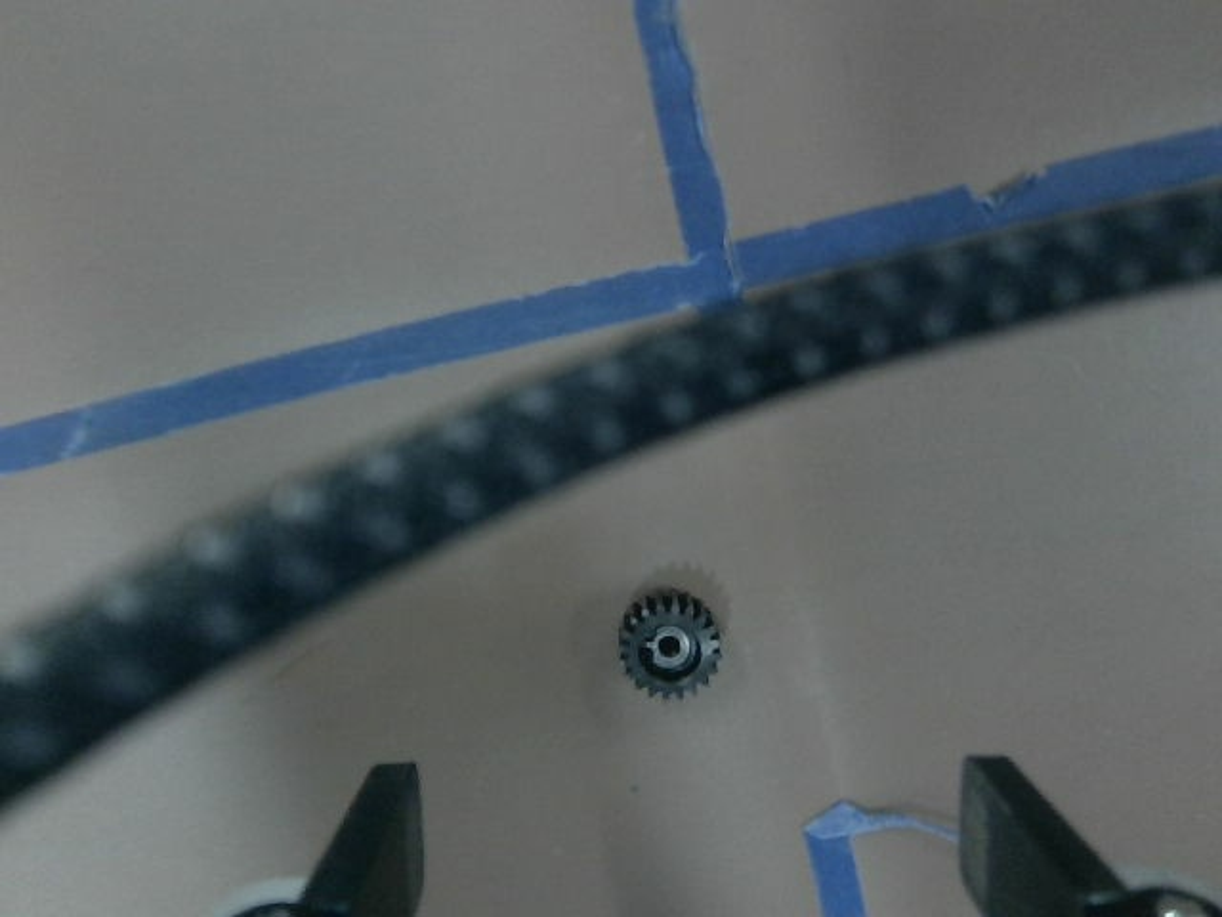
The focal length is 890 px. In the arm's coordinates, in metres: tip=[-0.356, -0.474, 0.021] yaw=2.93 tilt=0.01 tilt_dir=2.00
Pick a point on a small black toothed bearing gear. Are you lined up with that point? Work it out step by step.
Small black toothed bearing gear: pixel (669, 629)
Spot straight below the gripper: (672, 698)
Offset right in the picture ≈ -0.001 m
Offset up in the picture ≈ 0.018 m
Picture right, in the arm's axes = (cos(yaw), sin(yaw)) = (cos(2.93), sin(2.93)) = (-0.978, 0.210)
Picture up, in the arm's axes = (-sin(yaw), cos(yaw)) = (-0.210, -0.978)
Move = offset right · picture right + offset up · picture up = -0.001 · (-0.978, 0.210) + 0.018 · (-0.210, -0.978) = (-0.003, -0.018) m
New position = tip + move = (-0.356, -0.474) + (-0.003, -0.018) = (-0.359, -0.492) m
Length of the move = √((-0.003)² + (-0.018)²) = 0.018 m
Lined up (within 0.02 m)? 0.018 < 0.02, so yes
